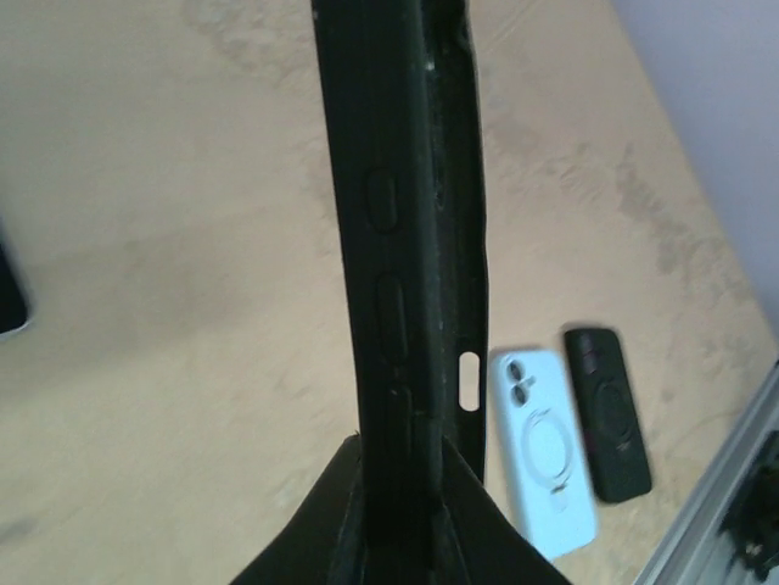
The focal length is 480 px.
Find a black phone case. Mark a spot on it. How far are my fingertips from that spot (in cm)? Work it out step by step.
Where the fingertips would meet: pixel (397, 462), depth ≈ 9.5 cm
Black phone case: pixel (617, 460), depth ≈ 40.5 cm
Ahead = object depth − fingertip depth = 40.5 − 9.5 = 31.0 cm
Right of the fingertips ≈ 19.3 cm
Down from the fingertips ≈ 10.8 cm
Distance = √(ahead² + right² + down²) = √(31.0² + 19.3² + 10.8²) = 38.1 cm
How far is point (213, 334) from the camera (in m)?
0.27
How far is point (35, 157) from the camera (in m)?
0.24
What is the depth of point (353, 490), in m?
0.07
